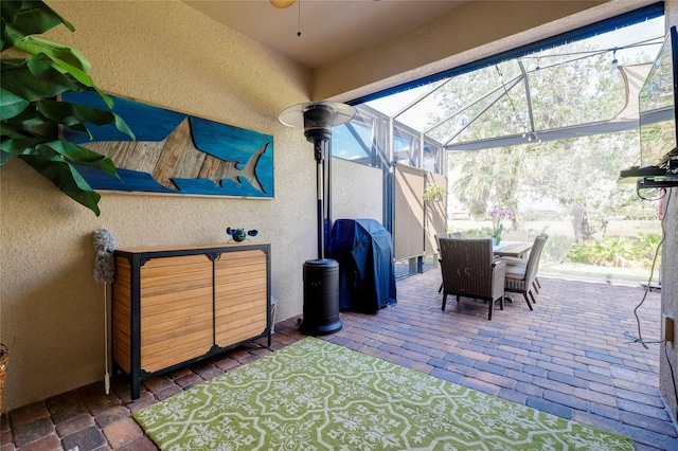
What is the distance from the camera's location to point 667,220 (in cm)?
178

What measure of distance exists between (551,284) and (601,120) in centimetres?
306

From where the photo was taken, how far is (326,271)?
2854mm

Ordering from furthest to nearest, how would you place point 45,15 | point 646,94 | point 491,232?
1. point 491,232
2. point 646,94
3. point 45,15

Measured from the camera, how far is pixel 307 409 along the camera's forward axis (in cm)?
168

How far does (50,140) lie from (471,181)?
8.41 m

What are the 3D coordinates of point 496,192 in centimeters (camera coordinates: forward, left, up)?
(765, -428, 91)

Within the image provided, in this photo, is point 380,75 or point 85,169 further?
point 380,75

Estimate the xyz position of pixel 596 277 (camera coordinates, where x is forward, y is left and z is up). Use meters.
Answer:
(5.35, -4.91, -1.00)

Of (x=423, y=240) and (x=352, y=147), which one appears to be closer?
(x=352, y=147)

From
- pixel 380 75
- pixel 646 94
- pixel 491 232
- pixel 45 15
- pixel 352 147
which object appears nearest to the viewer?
pixel 45 15

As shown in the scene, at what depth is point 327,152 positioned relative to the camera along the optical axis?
3.72 metres

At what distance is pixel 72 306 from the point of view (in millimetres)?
1925

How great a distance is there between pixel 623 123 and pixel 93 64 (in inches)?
287

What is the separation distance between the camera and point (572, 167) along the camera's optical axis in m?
6.76

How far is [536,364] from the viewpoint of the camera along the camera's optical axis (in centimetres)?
224

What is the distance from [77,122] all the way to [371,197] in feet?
11.9

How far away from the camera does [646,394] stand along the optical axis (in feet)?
6.02

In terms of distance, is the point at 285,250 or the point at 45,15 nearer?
the point at 45,15

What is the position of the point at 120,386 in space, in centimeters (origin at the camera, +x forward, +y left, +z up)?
(196, 153, -113)

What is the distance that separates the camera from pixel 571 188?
22.0ft

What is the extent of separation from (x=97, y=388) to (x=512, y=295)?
4935 millimetres

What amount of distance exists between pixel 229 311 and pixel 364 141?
3.34 metres
